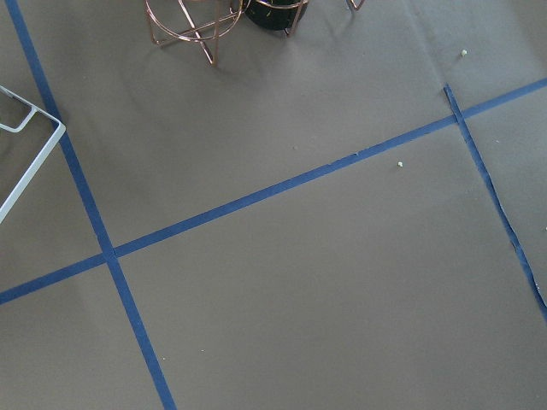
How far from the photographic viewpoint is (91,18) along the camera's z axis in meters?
0.391

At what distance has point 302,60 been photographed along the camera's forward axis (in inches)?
16.78

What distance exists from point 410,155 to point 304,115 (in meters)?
0.125

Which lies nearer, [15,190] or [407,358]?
[15,190]

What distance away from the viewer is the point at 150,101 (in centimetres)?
39.2

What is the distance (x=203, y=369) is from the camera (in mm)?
370

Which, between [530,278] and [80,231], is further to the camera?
[530,278]

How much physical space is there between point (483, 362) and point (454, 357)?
0.114 ft

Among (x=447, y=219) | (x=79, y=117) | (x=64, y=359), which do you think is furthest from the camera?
(x=447, y=219)

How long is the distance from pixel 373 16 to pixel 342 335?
35.0 cm

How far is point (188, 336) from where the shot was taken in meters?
0.371

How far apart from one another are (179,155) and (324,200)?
0.153 meters

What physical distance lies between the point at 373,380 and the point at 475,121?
30.7 cm

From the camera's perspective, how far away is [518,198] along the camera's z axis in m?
0.452

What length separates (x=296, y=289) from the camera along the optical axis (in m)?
0.395

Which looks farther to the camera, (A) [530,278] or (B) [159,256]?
(A) [530,278]

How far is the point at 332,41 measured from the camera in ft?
1.428

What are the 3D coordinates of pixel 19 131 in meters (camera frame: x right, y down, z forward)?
(-0.235, -0.070, 0.365)

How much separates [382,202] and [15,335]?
36.8 centimetres

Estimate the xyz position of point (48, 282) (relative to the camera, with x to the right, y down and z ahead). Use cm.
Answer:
(-20.2, 6.7, 35.6)

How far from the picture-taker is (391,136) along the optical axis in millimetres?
434

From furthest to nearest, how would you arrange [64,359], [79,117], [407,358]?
[407,358], [79,117], [64,359]

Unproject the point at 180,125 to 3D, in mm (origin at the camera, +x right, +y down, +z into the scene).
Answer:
(-92, -82, 394)
